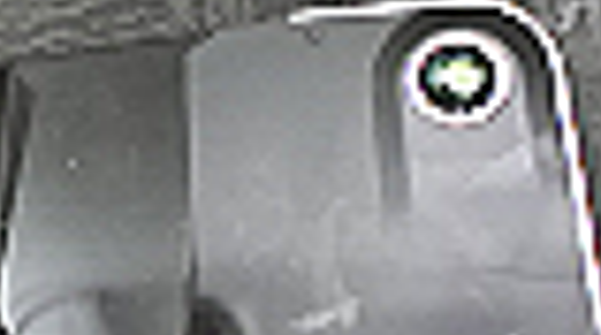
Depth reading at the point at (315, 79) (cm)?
45.2 centimeters
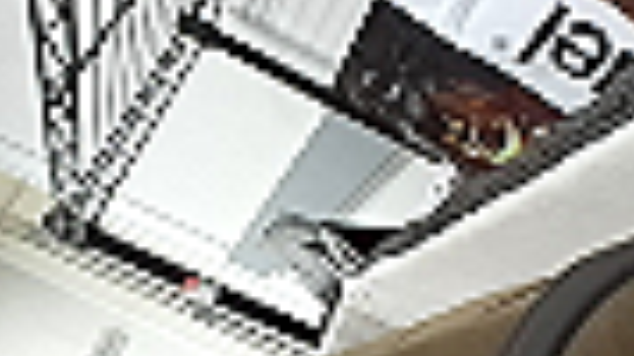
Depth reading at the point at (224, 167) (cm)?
131.4 centimeters
